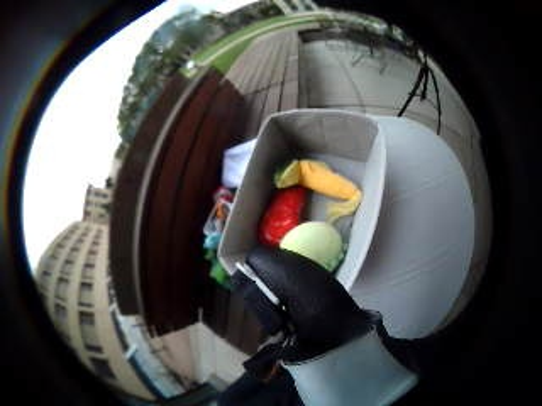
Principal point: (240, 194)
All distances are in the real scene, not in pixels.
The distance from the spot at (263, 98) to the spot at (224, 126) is 46.0cm.
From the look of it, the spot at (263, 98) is 105.9cm from the camera.
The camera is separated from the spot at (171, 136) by 82.1cm.
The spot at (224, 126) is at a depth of 112.4cm.
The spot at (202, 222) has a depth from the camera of 97.7cm.
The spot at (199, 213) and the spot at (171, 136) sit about 61.0cm from each other.
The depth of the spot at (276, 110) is 92.3cm.
